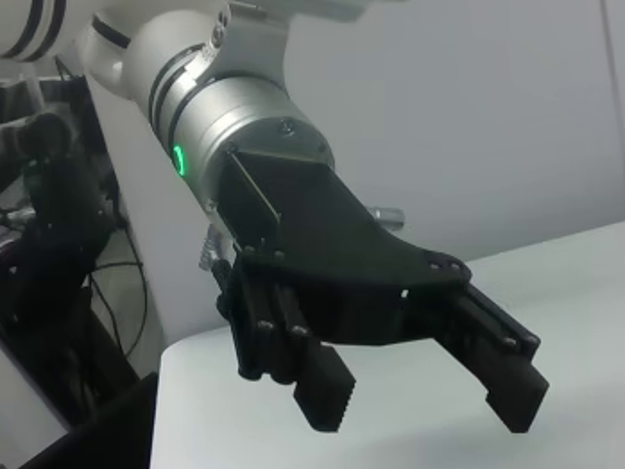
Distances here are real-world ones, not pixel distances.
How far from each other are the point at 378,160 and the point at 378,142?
0.051ft

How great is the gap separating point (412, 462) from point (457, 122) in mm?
442

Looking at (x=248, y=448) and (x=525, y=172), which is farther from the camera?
(x=525, y=172)

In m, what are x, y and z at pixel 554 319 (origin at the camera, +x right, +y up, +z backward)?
(0.152, -0.053, -0.677)

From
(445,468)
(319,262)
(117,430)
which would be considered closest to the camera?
(319,262)

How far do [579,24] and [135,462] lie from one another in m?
0.500

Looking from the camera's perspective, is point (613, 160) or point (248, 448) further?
point (613, 160)

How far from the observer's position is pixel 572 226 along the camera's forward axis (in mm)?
944

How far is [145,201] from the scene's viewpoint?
0.852 m

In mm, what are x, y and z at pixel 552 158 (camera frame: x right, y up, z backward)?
(205, 65, -929)

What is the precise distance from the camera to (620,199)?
3.074 feet

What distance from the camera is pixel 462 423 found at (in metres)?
0.567

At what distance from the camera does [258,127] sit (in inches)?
18.15

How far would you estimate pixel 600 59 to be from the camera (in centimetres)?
90.4

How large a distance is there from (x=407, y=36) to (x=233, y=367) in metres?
0.325

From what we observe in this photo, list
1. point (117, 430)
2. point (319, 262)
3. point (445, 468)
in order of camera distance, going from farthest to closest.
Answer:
point (117, 430)
point (445, 468)
point (319, 262)

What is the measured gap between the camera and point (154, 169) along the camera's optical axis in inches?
33.41

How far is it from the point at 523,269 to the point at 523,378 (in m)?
0.414

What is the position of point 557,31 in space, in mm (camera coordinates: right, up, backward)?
(201, 167, -898)

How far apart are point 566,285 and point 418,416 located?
19.0 centimetres

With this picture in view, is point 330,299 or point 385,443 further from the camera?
point 385,443

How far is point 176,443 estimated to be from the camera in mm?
653

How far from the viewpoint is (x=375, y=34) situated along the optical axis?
0.901 metres
